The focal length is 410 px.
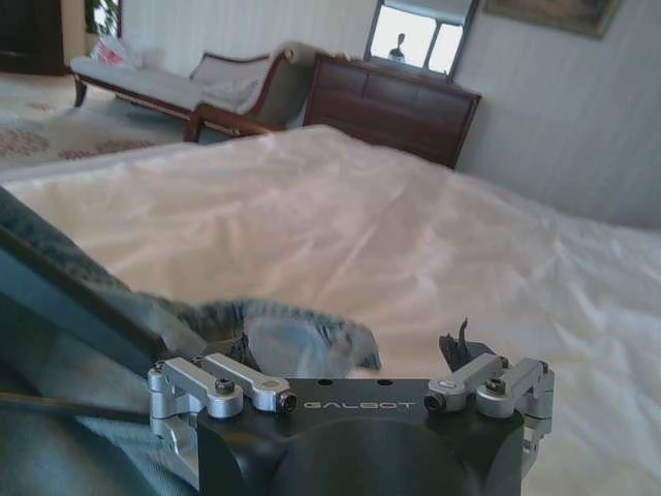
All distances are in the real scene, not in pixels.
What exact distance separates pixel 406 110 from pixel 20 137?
244.9 cm

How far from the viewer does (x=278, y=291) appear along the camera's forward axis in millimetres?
477

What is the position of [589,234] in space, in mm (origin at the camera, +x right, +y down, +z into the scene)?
(742, -46, 1130)

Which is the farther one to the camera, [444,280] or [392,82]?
[392,82]

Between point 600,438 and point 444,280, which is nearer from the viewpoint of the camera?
point 600,438

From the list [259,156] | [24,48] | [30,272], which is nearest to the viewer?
[30,272]

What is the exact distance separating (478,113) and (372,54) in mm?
931

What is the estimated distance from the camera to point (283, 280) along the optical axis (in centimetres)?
49.5

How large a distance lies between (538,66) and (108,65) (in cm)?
323.8

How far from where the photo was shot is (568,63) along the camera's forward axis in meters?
2.752

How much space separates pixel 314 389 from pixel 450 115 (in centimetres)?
283.6

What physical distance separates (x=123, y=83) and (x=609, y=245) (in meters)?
3.358

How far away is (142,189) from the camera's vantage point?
59.2 cm

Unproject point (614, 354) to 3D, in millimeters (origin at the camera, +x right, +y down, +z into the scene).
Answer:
(368, 134, 512)

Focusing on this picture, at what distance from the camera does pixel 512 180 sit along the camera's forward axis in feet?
10.244

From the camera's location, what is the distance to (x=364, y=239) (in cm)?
63.7

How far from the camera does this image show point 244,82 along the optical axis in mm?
2923

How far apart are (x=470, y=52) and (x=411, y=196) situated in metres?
2.541

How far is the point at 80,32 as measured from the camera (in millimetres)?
4211

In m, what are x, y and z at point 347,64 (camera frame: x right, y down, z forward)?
(0.148, -1.286, 2.783)

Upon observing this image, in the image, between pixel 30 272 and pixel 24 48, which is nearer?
pixel 30 272

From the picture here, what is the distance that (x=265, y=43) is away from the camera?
340.1cm

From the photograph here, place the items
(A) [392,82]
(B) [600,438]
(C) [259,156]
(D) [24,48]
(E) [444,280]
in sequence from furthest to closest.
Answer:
(D) [24,48]
(A) [392,82]
(C) [259,156]
(E) [444,280]
(B) [600,438]
